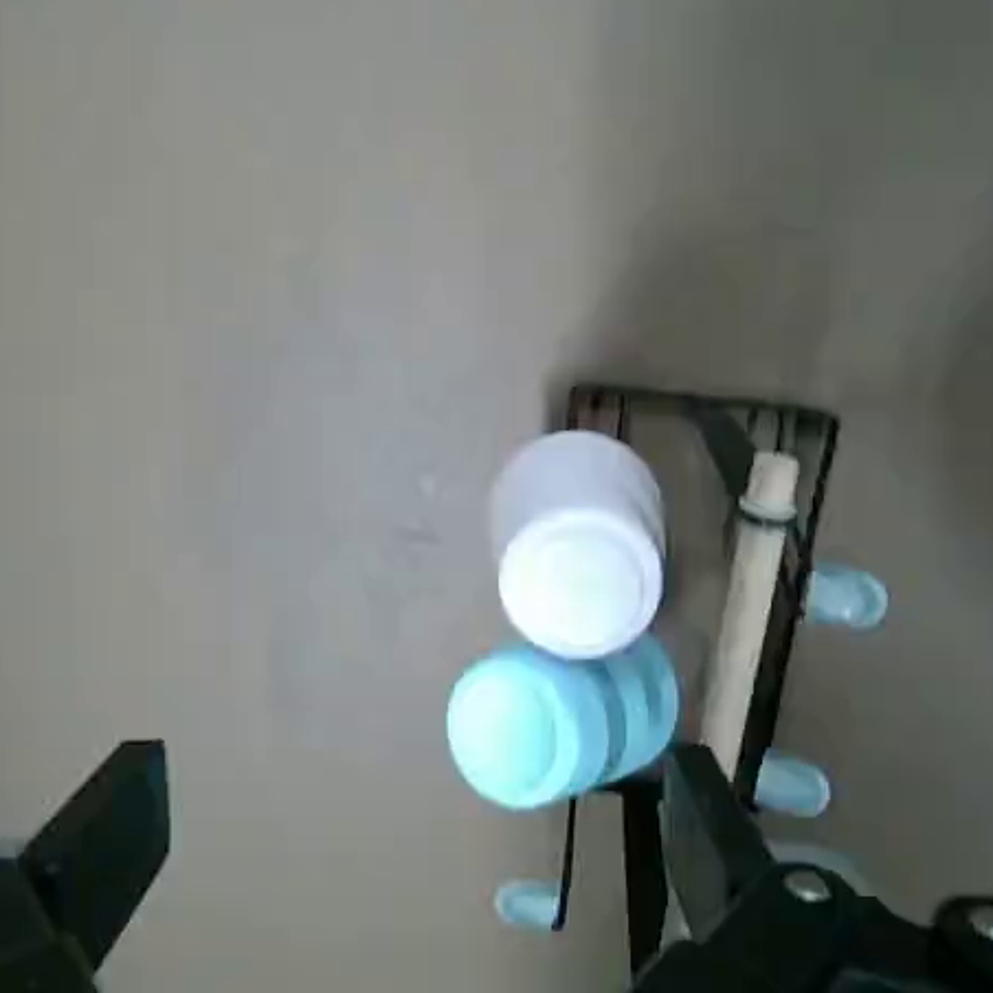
how far is the lilac cup at (581, 539) away from the gripper tips
A rough figure will do. -> 14 centimetres
